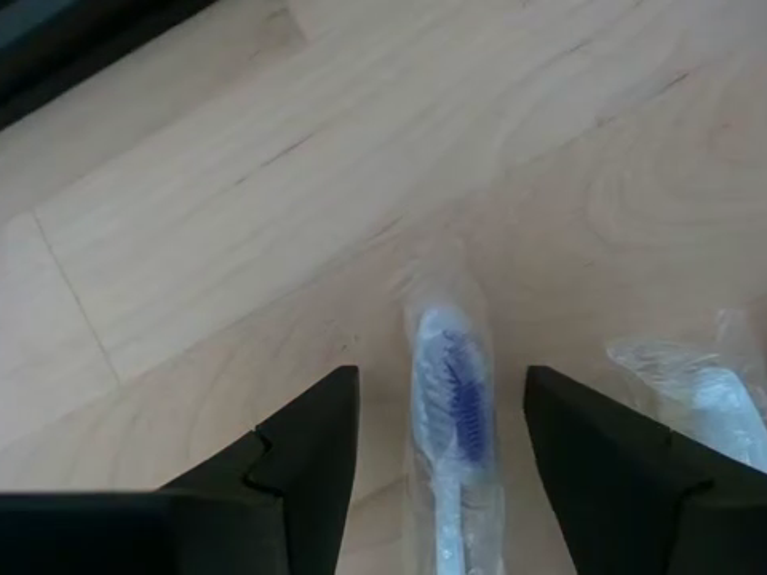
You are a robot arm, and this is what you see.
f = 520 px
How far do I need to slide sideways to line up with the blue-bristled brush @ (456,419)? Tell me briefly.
Roughly 0.3 centimeters right for the blue-bristled brush @ (456,419).
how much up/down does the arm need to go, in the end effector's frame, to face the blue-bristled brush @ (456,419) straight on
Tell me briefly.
About 0.6 centimeters down.
